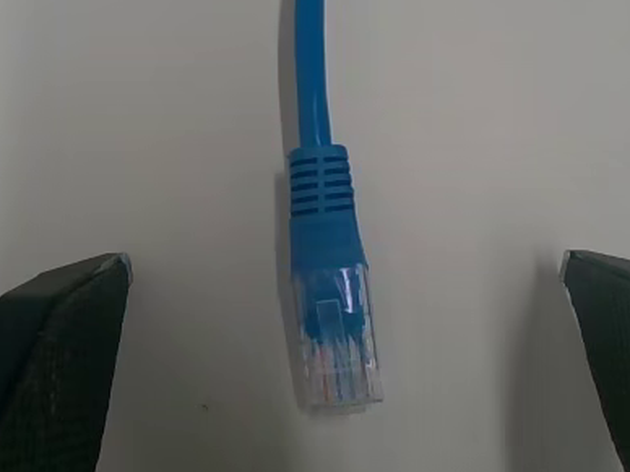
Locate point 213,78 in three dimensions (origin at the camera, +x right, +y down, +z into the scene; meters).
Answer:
(-0.017, -0.027, 0.109)

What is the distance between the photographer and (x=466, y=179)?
10.7 centimetres

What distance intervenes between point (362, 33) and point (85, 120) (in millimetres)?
50

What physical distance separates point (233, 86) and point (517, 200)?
51 mm

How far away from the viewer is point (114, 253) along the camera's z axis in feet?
0.30

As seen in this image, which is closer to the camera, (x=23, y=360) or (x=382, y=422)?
(x=23, y=360)

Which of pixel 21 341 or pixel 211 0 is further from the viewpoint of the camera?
pixel 211 0

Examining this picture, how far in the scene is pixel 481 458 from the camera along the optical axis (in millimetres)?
98

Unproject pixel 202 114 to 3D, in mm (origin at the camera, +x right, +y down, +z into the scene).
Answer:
(-19, -21, 107)

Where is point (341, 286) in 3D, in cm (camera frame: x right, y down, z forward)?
(0.4, 0.7, 9.4)

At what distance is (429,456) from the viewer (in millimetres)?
98

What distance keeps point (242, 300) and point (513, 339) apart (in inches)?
1.68

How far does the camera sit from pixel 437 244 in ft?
0.34

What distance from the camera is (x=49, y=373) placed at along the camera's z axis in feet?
0.23

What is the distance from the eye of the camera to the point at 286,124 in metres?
0.11

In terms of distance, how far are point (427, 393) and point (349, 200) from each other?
3.2 centimetres

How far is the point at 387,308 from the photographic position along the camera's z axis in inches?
4.02

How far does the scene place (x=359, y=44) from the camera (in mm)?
110

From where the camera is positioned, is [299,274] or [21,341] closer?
[21,341]

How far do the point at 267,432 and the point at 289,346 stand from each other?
1.3 cm
